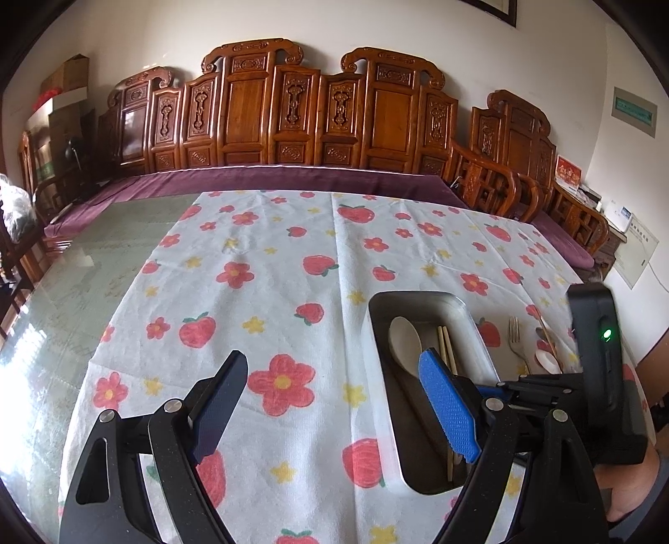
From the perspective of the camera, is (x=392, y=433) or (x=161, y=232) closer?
(x=392, y=433)

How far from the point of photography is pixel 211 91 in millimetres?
893

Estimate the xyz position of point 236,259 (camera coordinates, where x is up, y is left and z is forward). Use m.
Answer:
(0.039, 0.152, 0.380)

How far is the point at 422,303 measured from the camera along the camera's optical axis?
0.951ft

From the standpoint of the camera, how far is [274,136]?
1.042 meters

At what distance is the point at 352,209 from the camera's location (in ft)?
1.757

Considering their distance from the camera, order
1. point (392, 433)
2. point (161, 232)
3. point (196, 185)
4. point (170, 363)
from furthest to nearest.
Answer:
point (196, 185) > point (161, 232) > point (170, 363) > point (392, 433)

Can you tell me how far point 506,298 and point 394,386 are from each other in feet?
0.908

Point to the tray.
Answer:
[378, 356]

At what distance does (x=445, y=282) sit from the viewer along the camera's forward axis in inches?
15.17

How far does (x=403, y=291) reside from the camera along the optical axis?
11.09 inches

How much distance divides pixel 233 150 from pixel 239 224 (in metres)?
0.863

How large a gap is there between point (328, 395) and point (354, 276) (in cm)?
18.6

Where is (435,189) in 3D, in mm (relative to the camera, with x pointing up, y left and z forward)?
(415, -441, 1005)

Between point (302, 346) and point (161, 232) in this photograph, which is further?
point (161, 232)

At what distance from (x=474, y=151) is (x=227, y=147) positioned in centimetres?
125.3

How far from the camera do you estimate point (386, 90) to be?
3.108 ft

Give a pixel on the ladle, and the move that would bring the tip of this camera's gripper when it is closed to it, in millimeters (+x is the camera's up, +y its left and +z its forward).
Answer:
(403, 339), offset (-24, -75, 135)

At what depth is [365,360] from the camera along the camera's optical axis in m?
0.252
